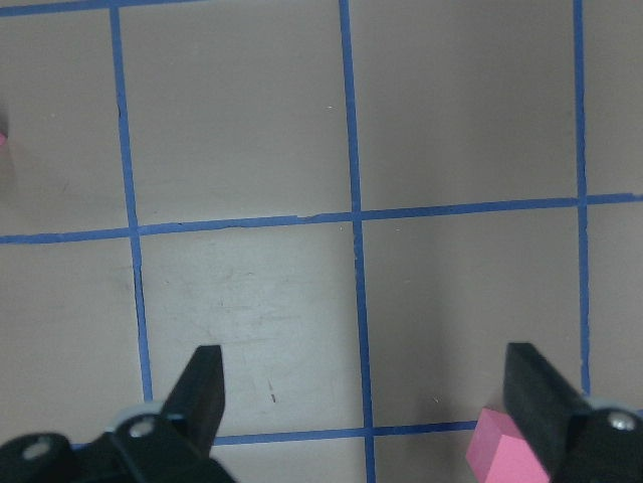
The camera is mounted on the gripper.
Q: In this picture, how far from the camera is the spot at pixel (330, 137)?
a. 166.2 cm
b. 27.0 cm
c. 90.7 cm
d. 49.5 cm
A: d
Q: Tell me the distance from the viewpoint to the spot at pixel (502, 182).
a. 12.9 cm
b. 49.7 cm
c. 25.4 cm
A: b
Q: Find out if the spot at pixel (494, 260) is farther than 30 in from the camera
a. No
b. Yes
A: a
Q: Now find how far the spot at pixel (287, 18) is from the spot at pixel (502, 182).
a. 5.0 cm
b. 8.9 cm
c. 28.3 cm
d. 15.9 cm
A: c
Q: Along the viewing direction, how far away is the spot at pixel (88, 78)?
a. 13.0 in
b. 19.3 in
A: b
